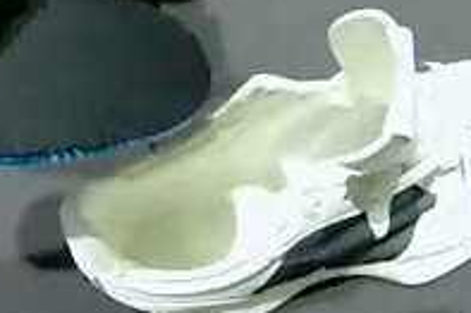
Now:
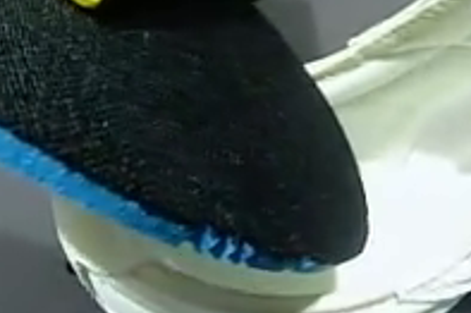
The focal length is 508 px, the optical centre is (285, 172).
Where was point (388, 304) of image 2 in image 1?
[247, 259]
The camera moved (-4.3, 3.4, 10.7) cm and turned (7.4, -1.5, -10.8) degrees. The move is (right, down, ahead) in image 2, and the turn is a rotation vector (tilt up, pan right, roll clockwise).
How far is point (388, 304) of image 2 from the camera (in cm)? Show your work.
Same point in image 1: (247, 259)
Lens distortion: too large to triangulate
Estimated depth ≈ 10.9 cm
